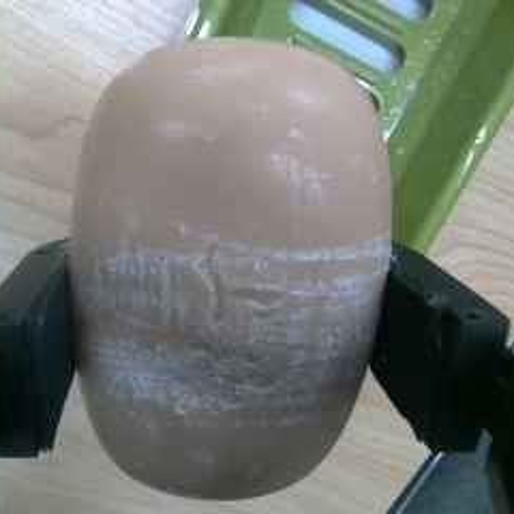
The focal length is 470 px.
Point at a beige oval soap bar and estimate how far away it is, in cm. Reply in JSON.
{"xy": [232, 240], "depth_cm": 6.8}
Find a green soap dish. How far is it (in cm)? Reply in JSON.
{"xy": [444, 56], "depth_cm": 15.4}
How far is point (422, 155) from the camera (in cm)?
15.6
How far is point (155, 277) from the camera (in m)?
0.071
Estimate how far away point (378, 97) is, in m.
0.157
